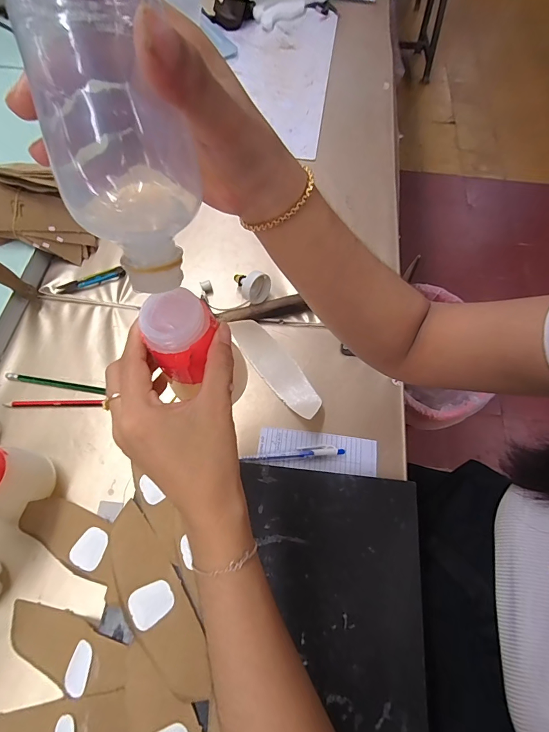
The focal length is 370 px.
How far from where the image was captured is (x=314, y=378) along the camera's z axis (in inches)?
18.99

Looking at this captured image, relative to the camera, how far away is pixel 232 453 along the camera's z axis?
23.5 centimetres

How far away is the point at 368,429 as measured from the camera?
457 millimetres

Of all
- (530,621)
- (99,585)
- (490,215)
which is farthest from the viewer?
(490,215)

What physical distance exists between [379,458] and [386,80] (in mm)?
796

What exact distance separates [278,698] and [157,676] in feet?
0.583

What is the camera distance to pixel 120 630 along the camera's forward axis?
0.343 meters

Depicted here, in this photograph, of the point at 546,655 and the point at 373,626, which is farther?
the point at 373,626

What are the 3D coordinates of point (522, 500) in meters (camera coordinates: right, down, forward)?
(0.190, 0.103, 0.281)

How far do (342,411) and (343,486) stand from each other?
0.325ft

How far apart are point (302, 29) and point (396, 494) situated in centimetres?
104.3

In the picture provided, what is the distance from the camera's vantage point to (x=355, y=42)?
82.8 cm

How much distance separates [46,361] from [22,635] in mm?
302

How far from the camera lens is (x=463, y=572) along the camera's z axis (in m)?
0.397

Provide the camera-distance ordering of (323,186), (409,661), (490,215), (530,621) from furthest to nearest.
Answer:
(490,215)
(323,186)
(409,661)
(530,621)

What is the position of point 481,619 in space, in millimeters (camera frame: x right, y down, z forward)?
(211, 258, 373)

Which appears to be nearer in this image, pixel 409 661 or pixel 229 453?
pixel 229 453

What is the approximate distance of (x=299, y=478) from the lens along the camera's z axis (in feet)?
1.332

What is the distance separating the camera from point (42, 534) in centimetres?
39.3

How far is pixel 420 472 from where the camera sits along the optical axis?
590 millimetres

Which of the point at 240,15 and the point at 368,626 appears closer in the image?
the point at 368,626

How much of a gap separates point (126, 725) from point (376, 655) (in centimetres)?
22.4

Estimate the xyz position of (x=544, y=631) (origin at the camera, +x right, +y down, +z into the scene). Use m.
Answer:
(0.168, 0.165, 0.229)
